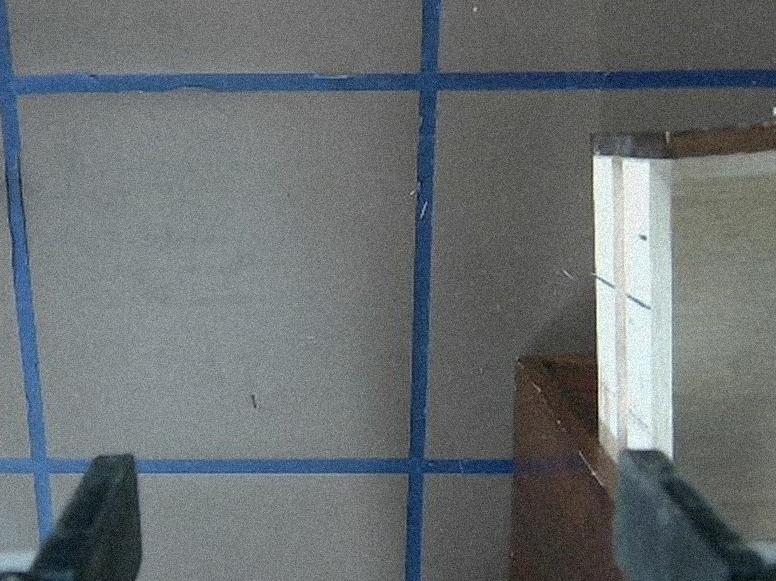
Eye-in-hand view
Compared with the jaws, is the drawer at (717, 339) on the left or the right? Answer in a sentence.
It's right for the drawer at (717, 339).
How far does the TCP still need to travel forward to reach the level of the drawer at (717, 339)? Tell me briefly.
About 7.4 in, forward only.
